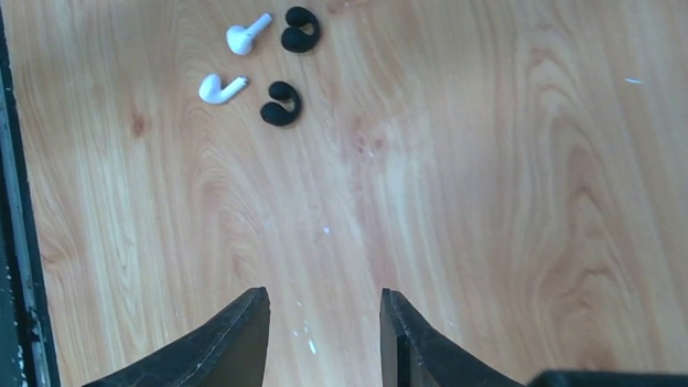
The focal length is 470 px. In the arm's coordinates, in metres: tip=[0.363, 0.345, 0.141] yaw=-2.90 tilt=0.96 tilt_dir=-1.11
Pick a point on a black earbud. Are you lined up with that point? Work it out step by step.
Black earbud: pixel (278, 117)
Where the gripper would land if lowered straight down: (396, 285)
Gap right in the picture ≈ -0.069 m
Gap up in the picture ≈ 0.100 m
Picture right, in the arm's axes = (cos(yaw), sin(yaw)) = (cos(-2.90), sin(-2.90)) = (-0.971, -0.239)
Picture up, in the arm's axes = (-sin(yaw), cos(yaw)) = (0.239, -0.971)
Move = gap right × picture right + gap up × picture up = -0.069 × (-0.971, -0.239) + 0.100 × (0.239, -0.971) = (0.091, -0.081) m
Target = tip + move = (0.363, 0.345) + (0.091, -0.081) = (0.454, 0.264) m
Distance to move = √(0.091² + (-0.081)²) = 0.122 m
Lined up (within 0.02 m)? 0.122 ≥ 0.02, so no
